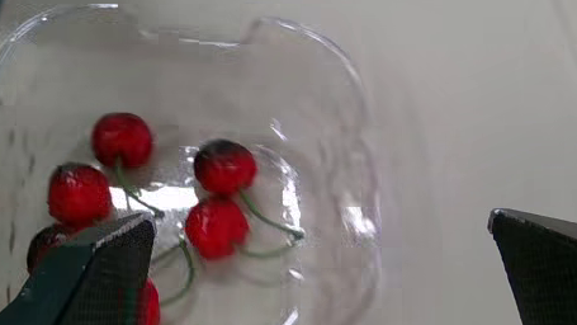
Is the red cherry wider than a width of 50 millimeters? no
Camera directions only: what left/right, up/down and forward/back move takes the red cherry near (217,227) to the stem near (293,231)? Give it in mm. Use signs: + is right and up and forward. +37, -4, +23
